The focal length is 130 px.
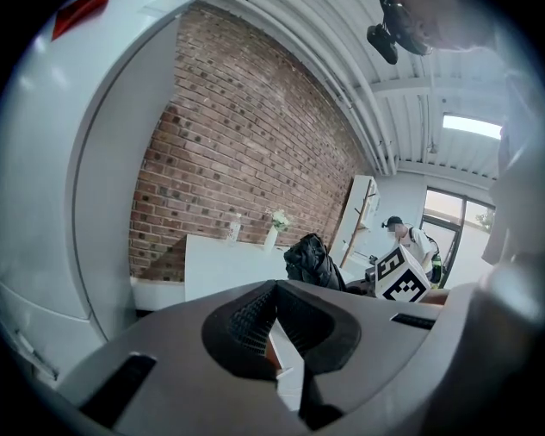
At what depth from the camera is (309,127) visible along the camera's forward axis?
1.050 m

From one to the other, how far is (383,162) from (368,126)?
98.0 centimetres

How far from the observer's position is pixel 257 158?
0.873 m

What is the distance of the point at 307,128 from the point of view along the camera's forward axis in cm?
104.5

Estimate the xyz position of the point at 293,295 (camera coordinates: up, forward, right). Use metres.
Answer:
(-0.055, 0.085, 0.015)

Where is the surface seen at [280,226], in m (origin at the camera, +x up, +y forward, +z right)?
(-0.058, 0.916, 0.055)

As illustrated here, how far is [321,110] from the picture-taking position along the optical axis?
1.079 m

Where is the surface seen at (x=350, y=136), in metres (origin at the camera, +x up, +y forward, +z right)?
(1.148, 1.491, 1.101)

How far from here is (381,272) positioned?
0.523 feet

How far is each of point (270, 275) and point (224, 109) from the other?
101.9 cm

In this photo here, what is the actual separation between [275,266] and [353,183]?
1.830 m

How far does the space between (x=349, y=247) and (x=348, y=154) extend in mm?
1249

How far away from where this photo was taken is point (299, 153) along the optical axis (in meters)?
1.066

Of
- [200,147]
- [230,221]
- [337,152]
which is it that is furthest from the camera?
[337,152]

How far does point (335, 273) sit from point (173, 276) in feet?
3.277

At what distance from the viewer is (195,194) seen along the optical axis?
71.1 cm

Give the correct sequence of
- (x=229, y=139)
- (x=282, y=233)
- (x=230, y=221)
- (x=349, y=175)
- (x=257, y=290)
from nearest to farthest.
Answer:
(x=257, y=290) → (x=229, y=139) → (x=230, y=221) → (x=282, y=233) → (x=349, y=175)

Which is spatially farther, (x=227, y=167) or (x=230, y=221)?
(x=230, y=221)

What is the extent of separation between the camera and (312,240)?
0.675 feet

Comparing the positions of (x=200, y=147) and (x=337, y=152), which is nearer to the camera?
(x=200, y=147)

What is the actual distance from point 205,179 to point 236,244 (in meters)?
0.478

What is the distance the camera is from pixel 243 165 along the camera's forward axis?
2.718 feet

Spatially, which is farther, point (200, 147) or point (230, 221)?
point (230, 221)
